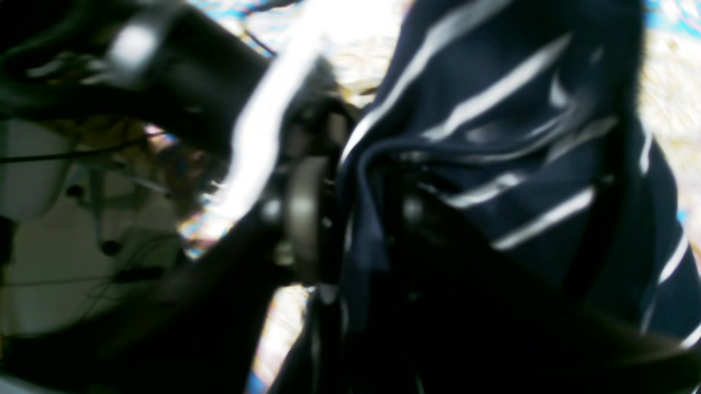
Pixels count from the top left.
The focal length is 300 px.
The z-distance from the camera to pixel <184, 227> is 25cm.
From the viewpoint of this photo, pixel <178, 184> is 26cm away.
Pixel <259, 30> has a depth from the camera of 25cm.
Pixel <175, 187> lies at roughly 26cm from the camera.
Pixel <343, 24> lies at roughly 23cm from the camera.
